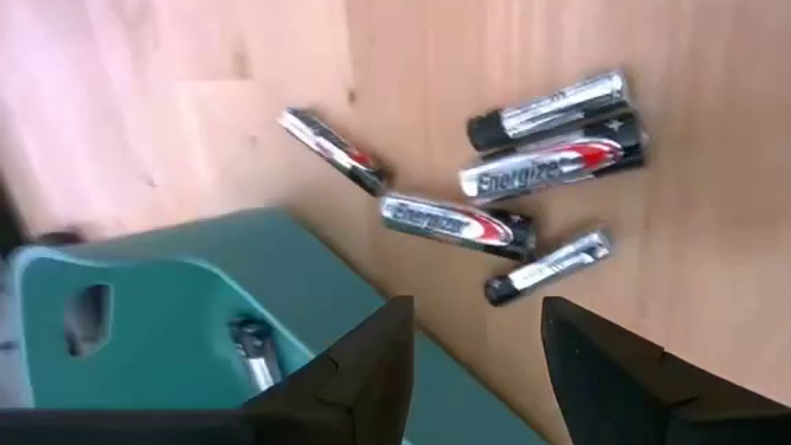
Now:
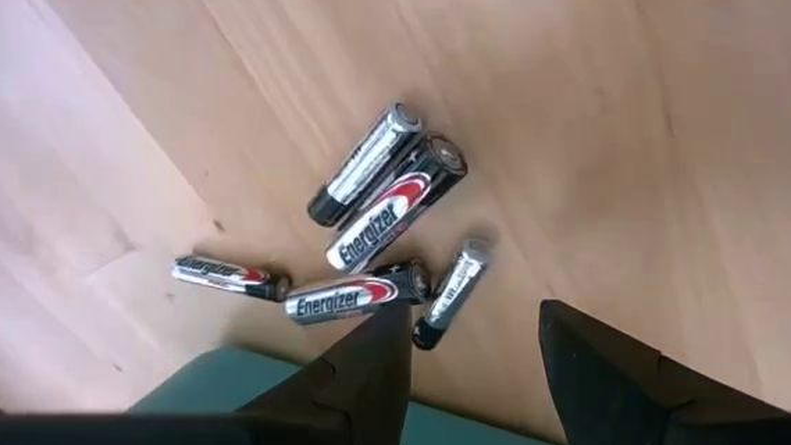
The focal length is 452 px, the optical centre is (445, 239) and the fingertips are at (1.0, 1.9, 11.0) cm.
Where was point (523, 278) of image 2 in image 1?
[622, 285]
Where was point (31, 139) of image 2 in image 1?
out of view
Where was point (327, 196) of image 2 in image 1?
[497, 122]
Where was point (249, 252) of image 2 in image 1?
[365, 134]
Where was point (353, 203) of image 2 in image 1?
[518, 140]
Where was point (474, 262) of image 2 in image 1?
[600, 247]
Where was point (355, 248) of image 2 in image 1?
[499, 182]
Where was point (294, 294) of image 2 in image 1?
[396, 195]
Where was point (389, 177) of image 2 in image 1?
[575, 133]
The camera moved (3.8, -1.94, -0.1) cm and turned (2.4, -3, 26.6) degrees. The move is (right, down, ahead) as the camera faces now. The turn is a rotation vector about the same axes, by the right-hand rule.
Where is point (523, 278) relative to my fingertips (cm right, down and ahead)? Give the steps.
In image 1: (622, 285)
Lens distortion: small
With the camera's turn undone = (622, 285) rotated by (-2.4, 3, -26.6) degrees = (656, 213)
Parallax in x = 656 - 523 = 133 px
Pixels from centre = 656 - 445 = 211 px
Depth = (focal length · move right - pixels from centre · move ahead) / parallax = (452 · 3.8 - 211 · (-0.1)) / 133 = (1717.6 - (-21.1)) / 133 = 1738.7 / 133 = 13.1 cm
Right of the camera = (x - centre x) · depth / focal length = (523 - 445) · 13.1 / 452 = 2.3 cm
Down from the camera = (y - centre y) · depth / focal length = (278 - 239) · 13.1 / 452 = 1.1 cm
From the fingertips = (right, down, depth) - fingertips = (2.3, 1.1, 13.1) - (1.0, 1.9, 11.0) = (1.3, -0.8, 2.1) cm
If I closed now, would that point be between the fingertips? no
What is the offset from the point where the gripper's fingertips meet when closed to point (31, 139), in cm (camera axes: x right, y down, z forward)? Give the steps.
In image 1: out of view, so can't triangulate
Depth ≈ 15.8 cm
Right of the camera ≈ -14.7 cm
Down from the camera ≈ -3.5 cm
From the fingertips = (right, down, depth) - fingertips = (-14.7, -3.5, 15.8) - (1.0, 1.9, 11.0) = (-15.7, -5.4, 4.8) cm
If I closed now, would that point be between the fingertips? no
